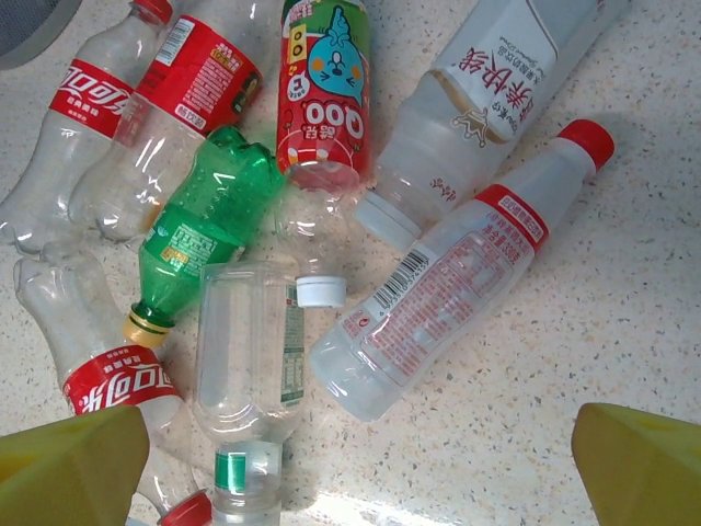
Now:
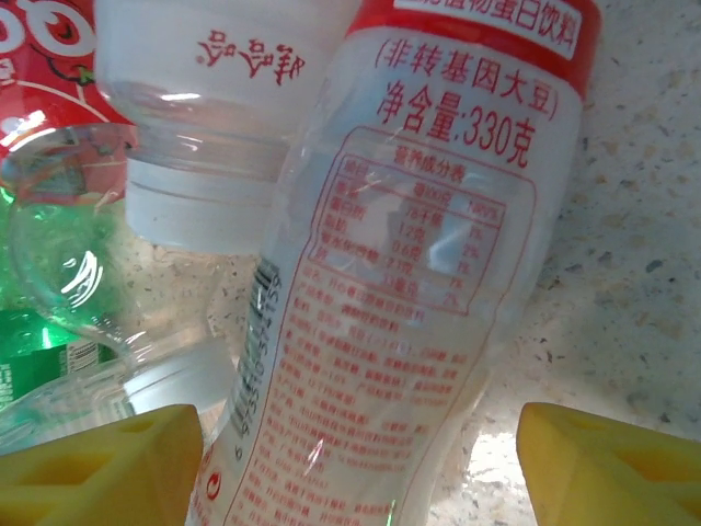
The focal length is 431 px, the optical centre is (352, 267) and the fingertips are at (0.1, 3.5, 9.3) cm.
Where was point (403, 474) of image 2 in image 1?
[436, 341]
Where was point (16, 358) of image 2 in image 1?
[220, 241]
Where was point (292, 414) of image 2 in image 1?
[413, 306]
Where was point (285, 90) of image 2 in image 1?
[447, 203]
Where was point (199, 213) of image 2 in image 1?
[393, 225]
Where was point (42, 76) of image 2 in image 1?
[342, 140]
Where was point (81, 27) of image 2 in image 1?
[360, 126]
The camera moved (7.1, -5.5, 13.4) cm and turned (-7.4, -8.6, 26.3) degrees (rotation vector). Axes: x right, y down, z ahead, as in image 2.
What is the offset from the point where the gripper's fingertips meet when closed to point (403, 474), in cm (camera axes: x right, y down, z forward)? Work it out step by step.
Match in image 1: (436, 341)
Lens distortion: small
Corrected for the turn = (436, 341) rotated by (7.4, 8.6, -26.3) degrees = (515, 227)
Disparity in y = 227 − 474 = -247 px
Pixels from centre = 227 − 267 = -40 px
Depth = (focal length × move down − pixels from centre × move ahead) ÷ disparity = (431 × (-5.5) − (-40) × 13.4) ÷ (-247) = (-2370.5 − (-536)) ÷ (-247) = -1834.5 ÷ (-247) = 7.4 cm
Right of the camera = (x − centre x) × depth ÷ focal length = (403 − 352) × 7.4 ÷ 431 = 0.9 cm
Down from the camera = (y − centre y) × depth ÷ focal length = (474 − 267) × 7.4 ÷ 431 = 3.6 cm
From the fingertips = (right, down, depth) − fingertips = (0.9, 3.6, 7.4) − (0.1, 3.5, 9.3) = (0.8, 0.1, -1.9) cm
Between the fingers? yes
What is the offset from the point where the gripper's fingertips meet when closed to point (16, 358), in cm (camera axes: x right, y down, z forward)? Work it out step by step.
Match in image 1: (220, 241)
Lens distortion: small
Corrected for the turn = (220, 241) rotated by (7.4, 8.6, -26.3) degrees = (275, 234)
Disparity in x = 275 − 16 = 259 px
Pixels from centre = 275 − 352 = -77 px
Depth = (focal length × move right − pixels from centre × move ahead) ÷ disparity = (431 × 7.1 − (-77) × 13.4) ÷ 259 = (3060.1 − (-1031.8)) ÷ 259 = 4091.9 ÷ 259 = 15.8 cm
Right of the camera ≈ -12.5 cm
Down from the camera ≈ 3.4 cm
From the fingertips = (right, down, depth) − fingertips = (-12.5, 3.4, 15.8) − (0.1, 3.5, 9.3) = (-12.6, -0.1, 6.5) cm
Between the fingers? no
